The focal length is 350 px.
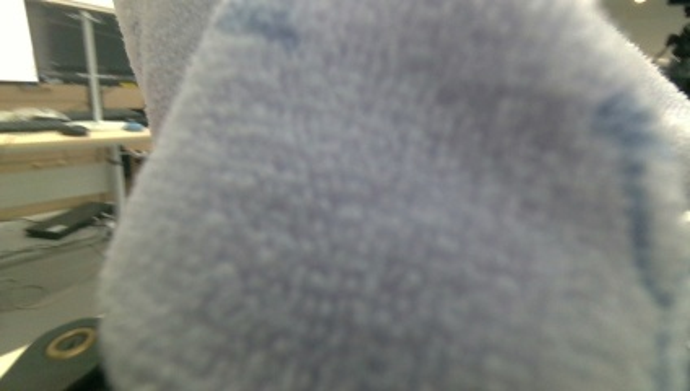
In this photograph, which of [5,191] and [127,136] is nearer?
[127,136]

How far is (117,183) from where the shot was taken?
1.730m

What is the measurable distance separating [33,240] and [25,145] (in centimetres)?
91.0

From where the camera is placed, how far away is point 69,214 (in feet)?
6.544

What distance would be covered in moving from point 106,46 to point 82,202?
1068 millimetres

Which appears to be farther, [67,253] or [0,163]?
[67,253]

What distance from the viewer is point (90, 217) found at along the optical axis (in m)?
1.976

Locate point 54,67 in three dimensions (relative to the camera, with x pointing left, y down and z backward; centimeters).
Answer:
(117.1, -51.5, -141.1)

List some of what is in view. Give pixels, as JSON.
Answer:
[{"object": "towel", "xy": [407, 212]}]

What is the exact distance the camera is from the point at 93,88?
150.3cm

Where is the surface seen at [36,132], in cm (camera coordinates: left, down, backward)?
(112.1, -22.8, -127.2)

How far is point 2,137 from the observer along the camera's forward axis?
1.171 metres

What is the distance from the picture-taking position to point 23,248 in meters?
1.685

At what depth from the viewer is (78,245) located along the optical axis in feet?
5.775

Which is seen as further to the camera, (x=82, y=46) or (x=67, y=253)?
(x=67, y=253)

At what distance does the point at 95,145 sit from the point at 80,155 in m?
0.471

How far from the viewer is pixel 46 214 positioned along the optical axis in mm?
2002

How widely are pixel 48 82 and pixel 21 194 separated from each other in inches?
20.28
